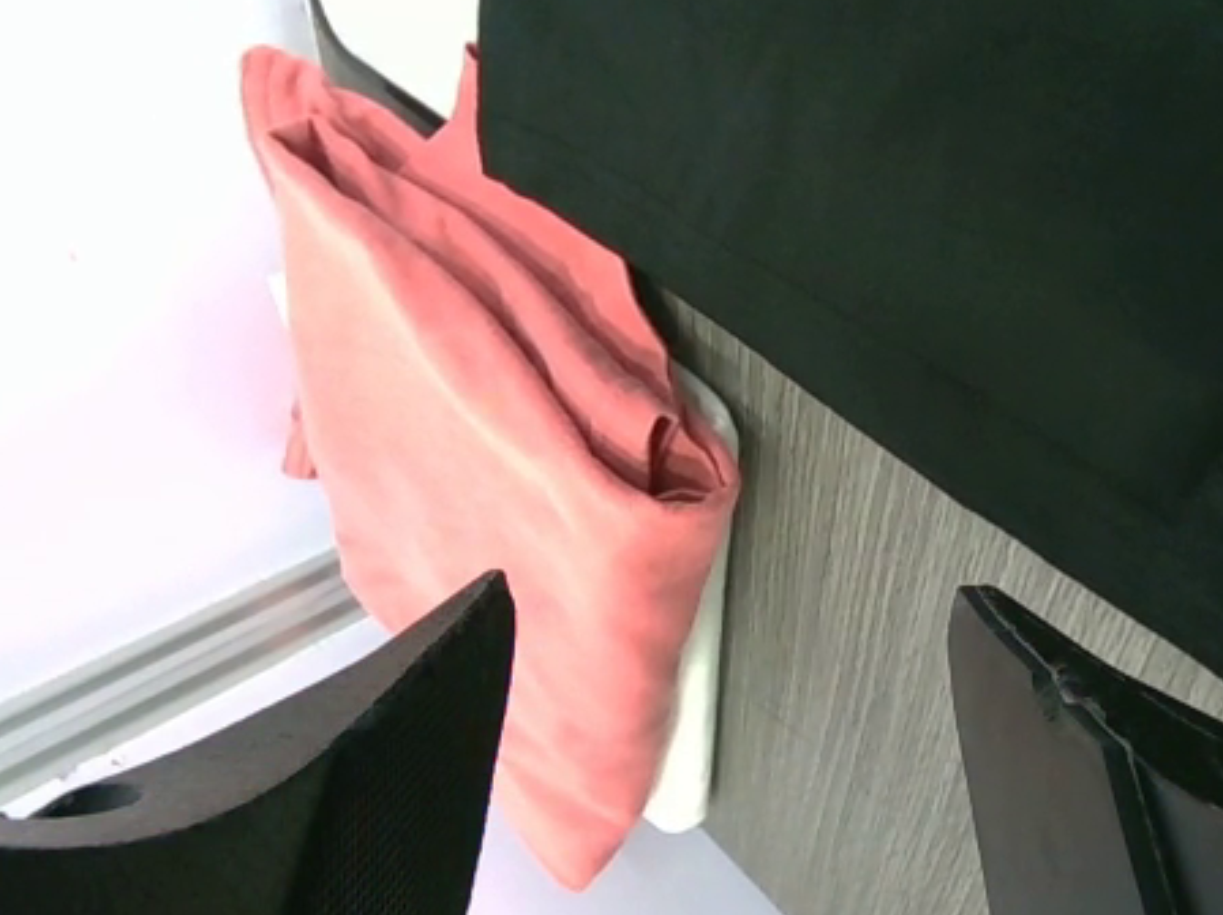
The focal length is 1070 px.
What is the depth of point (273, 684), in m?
0.519
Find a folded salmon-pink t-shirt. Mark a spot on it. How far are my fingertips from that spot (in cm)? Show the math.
Where the fingertips would meet: pixel (743, 594), depth: about 14.9 cm
Folded salmon-pink t-shirt: pixel (497, 461), depth: about 30.9 cm
Forward = object depth - fingertip depth = 30.9 - 14.9 = 16.0 cm
Right of the fingertips: about -7.5 cm
Down from the fingertips: about -1.9 cm
Total distance = sqrt(forward^2 + right^2 + down^2) = sqrt(16.0^2 + (-7.5)^2 + (-1.9)^2) = 17.8 cm
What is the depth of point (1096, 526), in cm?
21.1
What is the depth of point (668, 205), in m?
0.271
